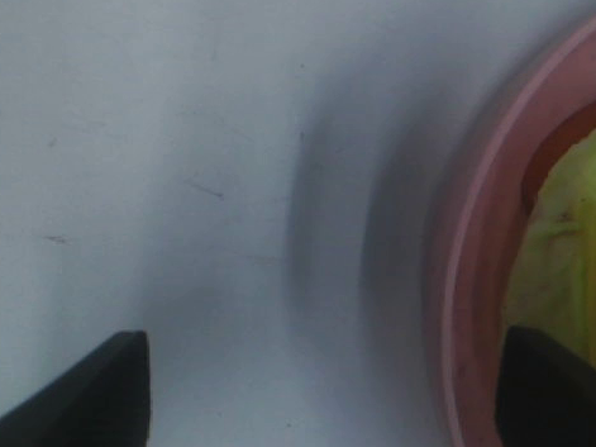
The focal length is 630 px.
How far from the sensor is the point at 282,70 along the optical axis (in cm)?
18.5

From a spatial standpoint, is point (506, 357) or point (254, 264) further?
point (254, 264)

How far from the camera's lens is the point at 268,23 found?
0.601 feet

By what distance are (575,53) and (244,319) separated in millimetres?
125

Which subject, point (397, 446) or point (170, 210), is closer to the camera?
point (170, 210)

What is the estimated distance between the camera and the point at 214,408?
187 millimetres

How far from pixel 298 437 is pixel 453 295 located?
64 mm

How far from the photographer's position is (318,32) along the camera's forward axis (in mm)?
187

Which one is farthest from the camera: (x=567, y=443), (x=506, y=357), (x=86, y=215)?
(x=86, y=215)

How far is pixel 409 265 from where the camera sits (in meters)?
0.200

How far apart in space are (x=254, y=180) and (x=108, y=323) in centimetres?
5.7

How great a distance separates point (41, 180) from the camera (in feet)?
0.562

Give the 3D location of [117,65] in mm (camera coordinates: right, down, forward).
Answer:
(-49, -43, 174)

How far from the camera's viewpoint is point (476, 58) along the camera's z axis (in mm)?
201

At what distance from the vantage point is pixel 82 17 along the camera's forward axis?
0.170 metres

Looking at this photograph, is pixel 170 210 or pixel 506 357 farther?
pixel 170 210

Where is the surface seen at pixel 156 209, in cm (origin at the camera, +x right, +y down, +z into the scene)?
(-4.0, -0.4, 17.9)

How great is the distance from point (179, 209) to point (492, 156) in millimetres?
88

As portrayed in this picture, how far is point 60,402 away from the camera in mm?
91

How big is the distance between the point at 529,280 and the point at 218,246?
92 mm

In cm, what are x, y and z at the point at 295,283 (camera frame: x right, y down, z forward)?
(-0.1, 1.8, 19.1)

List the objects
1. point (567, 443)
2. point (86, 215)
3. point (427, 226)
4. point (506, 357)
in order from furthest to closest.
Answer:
point (427, 226)
point (86, 215)
point (506, 357)
point (567, 443)

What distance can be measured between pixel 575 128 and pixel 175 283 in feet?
0.419
